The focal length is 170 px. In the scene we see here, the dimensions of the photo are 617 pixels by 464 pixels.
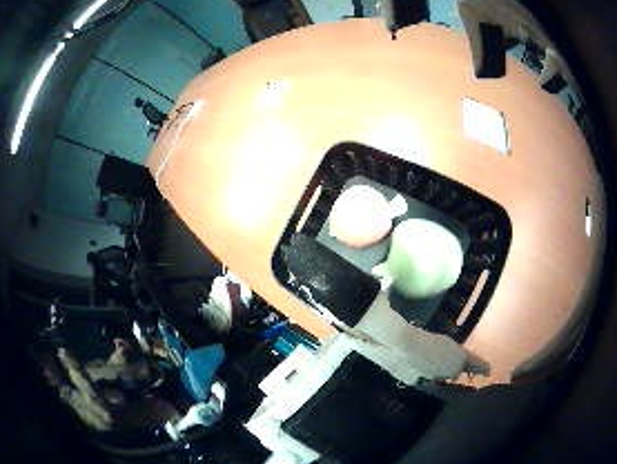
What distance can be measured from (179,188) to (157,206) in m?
3.011

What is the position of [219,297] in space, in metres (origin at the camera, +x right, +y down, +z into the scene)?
(-0.648, 0.502, 1.100)

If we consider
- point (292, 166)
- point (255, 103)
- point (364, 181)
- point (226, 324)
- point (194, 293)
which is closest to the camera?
point (364, 181)

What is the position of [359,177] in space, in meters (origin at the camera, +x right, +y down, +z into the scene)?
(0.130, -0.135, 0.396)

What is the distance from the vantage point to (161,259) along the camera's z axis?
245.4 cm

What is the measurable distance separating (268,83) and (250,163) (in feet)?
1.519

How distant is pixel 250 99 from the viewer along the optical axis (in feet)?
2.064

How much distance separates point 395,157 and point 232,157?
2.032ft

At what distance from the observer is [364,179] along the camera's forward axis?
0.391m

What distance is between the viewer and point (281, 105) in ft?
1.762

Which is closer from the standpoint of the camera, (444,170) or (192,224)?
(444,170)

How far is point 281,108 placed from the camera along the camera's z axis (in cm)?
53.6

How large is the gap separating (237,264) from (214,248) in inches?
5.51

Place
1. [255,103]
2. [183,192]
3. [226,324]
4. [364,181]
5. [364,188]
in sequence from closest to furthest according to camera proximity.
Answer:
1. [364,188]
2. [364,181]
3. [255,103]
4. [183,192]
5. [226,324]

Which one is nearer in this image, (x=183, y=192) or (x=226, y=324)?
(x=183, y=192)

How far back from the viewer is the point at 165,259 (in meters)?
2.363

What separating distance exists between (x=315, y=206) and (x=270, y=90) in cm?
65.5

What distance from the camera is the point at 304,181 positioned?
464 millimetres

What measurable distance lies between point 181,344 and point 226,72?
174.2 centimetres

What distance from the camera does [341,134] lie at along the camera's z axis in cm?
43.0

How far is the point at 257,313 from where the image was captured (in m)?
1.079

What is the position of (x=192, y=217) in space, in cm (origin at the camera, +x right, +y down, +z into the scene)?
(-55.3, -5.9, 68.7)
